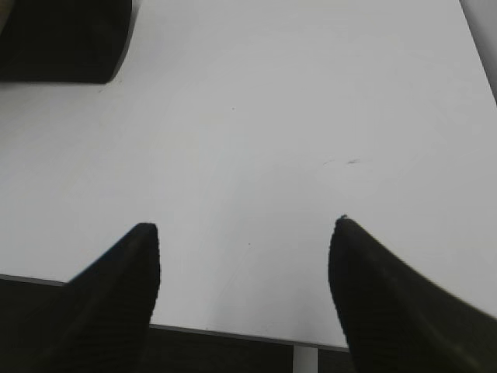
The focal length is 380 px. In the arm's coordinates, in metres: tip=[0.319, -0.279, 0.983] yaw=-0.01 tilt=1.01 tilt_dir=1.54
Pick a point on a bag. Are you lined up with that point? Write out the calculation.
Bag: at (66, 39)
Spot straight below the gripper: (234, 353)
Gap right in the picture ≈ -0.176 m
Gap up in the picture ≈ 0.290 m
Picture right, in the arm's axes = (cos(yaw), sin(yaw)) = (cos(-0.01), sin(-0.01)) = (1.000, -0.010)
Picture up, in the arm's axes = (-sin(yaw), cos(yaw)) = (0.010, 1.000)
Move = gap right × picture right + gap up × picture up = -0.176 × (1.000, -0.010) + 0.290 × (0.010, 1.000) = (-0.173, 0.292) m
Target = tip + move = (0.319, -0.279) + (-0.173, 0.292) = (0.146, 0.013) m
Length of the move = √((-0.173)² + 0.292²) = 0.339 m
Lined up (within 0.02 m)? 0.339 ≥ 0.02, so no
